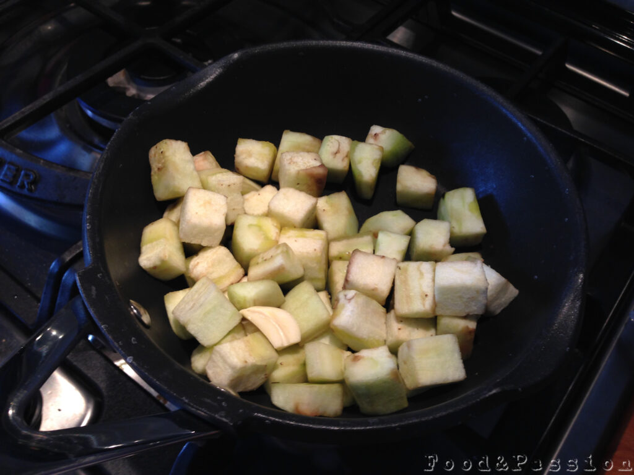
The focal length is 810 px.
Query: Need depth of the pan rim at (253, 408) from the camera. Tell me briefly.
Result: Measured from the camera, the pan rim at (253, 408) is 15.2 inches away.
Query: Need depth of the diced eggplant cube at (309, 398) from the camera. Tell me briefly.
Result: Measured from the camera, the diced eggplant cube at (309, 398) is 17.2 inches away.
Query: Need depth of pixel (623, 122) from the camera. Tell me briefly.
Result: Measured from the camera, pixel (623, 122) is 23.6 inches away.
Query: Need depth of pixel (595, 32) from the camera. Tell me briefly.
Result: Measured from the camera, pixel (595, 32) is 23.0 inches away.
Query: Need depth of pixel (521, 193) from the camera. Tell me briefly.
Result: Measured from the camera, pixel (521, 193) is 19.7 inches away.
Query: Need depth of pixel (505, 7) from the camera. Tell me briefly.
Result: Measured from the camera, pixel (505, 7) is 24.7 inches away.
